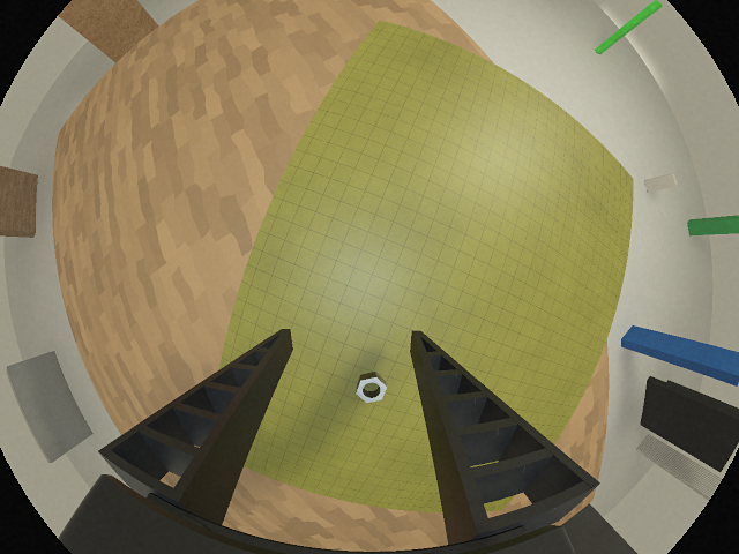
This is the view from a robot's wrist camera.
* **real distance the nut seen at <371, 394> to the spot at <285, 216>:** 11.8 centimeters.
* **the nut seen at <371, 394> camera range:** 14.3 centimeters.
* **Euclidean distance the spot at <580, 156> to the spot at <170, 270>:** 33.3 centimeters.
* **sensor-to-spot at <285, 216> distance:** 13.9 centimeters.
* **the spot at <517, 233> / the spot at <446, 271> distance:** 5.8 centimeters.
* **range the spot at <140, 201> to the spot at <440, 237>:** 22.4 centimeters.
* **the spot at <517, 233> depth from viewpoint:** 14.6 centimeters.
* **depth at the spot at <170, 270>:** 13.9 centimeters.
